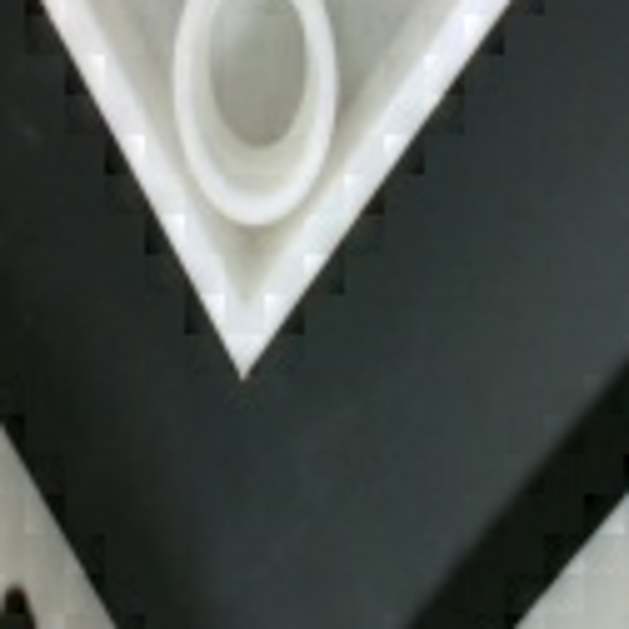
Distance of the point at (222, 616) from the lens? 0.21 meters.
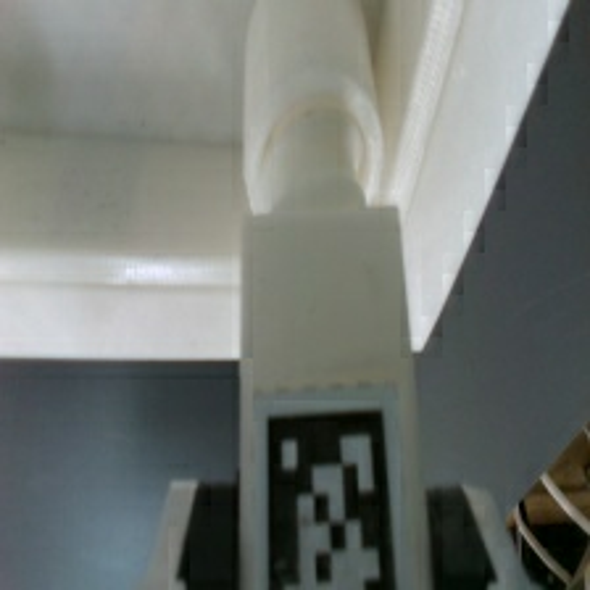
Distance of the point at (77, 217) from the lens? 0.11 meters.
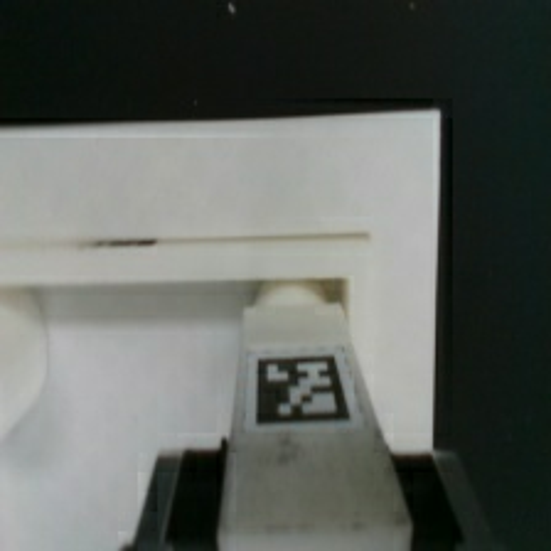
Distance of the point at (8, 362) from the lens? 0.14 meters.
